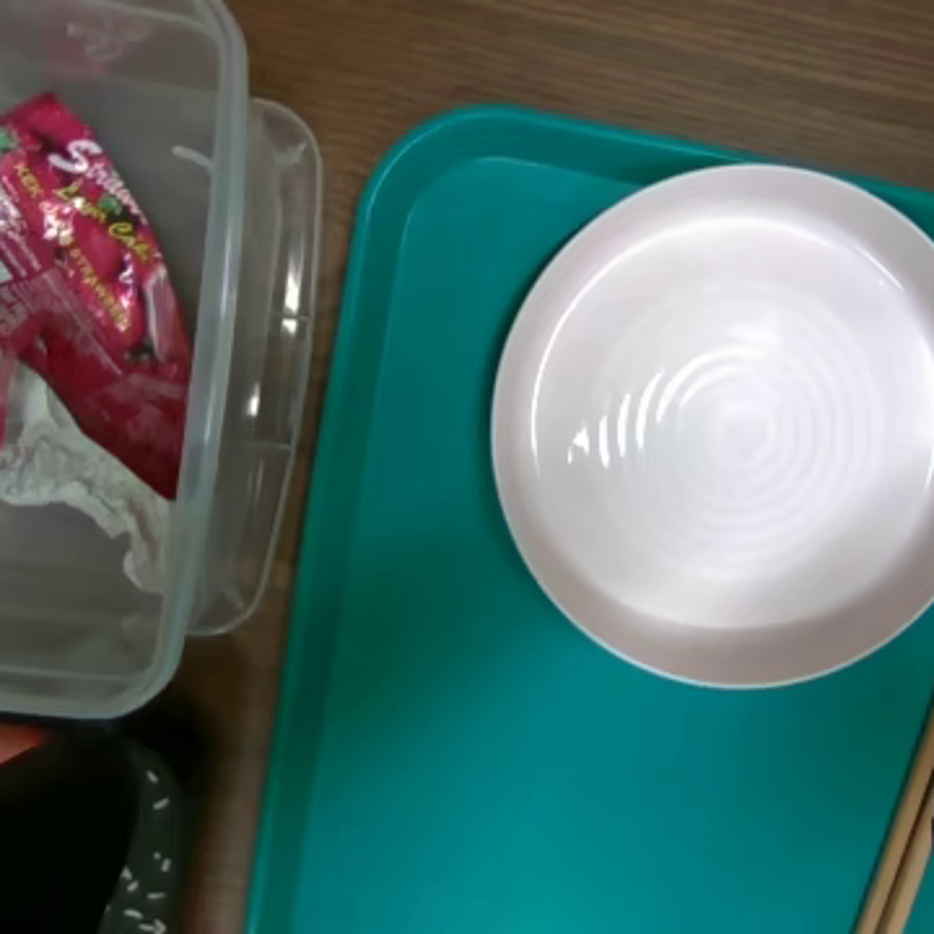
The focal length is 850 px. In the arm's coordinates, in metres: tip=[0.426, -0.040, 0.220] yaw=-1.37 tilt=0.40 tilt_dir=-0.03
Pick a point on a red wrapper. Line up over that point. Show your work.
Red wrapper: pixel (22, 203)
Spot straight below the gripper: (481, 518)
Offset right in the image ≈ -0.149 m
Offset up in the image ≈ 0.107 m
Image right, in the arm's axes = (cos(yaw), sin(yaw)) = (cos(-1.37), sin(-1.37)) = (0.199, -0.980)
Image up, in the arm's axes = (-sin(yaw), cos(yaw)) = (0.980, 0.199)
Move = offset right × image right + offset up × image up = -0.149 × (0.199, -0.980) + 0.107 × (0.980, 0.199) = (0.075, 0.167) m
Goal = tip + move = (0.426, -0.040) + (0.075, 0.167) = (0.501, 0.127) m
Length of the move = √(0.075² + 0.167²) = 0.183 m
Lined up already (within 0.02 m)? 0.183 ≥ 0.02, so no
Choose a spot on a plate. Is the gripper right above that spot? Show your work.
Plate: pixel (748, 403)
Spot straight below the gripper: (481, 518)
Offset right in the image ≈ 0.100 m
Offset up in the image ≈ 0.044 m
Image right, in the arm's axes = (cos(yaw), sin(yaw)) = (cos(-1.37), sin(-1.37)) = (0.199, -0.980)
Image up, in the arm's axes = (-sin(yaw), cos(yaw)) = (0.980, 0.199)
Move = offset right × image right + offset up × image up = 0.100 × (0.199, -0.980) + 0.044 × (0.980, 0.199) = (0.063, -0.089) m
Goal = tip + move = (0.426, -0.040) + (0.063, -0.089) = (0.489, -0.129) m
Length of the move = √(0.063² + (-0.089)²) = 0.109 m
Lined up (within 0.02 m)? 0.109 ≥ 0.02, so no
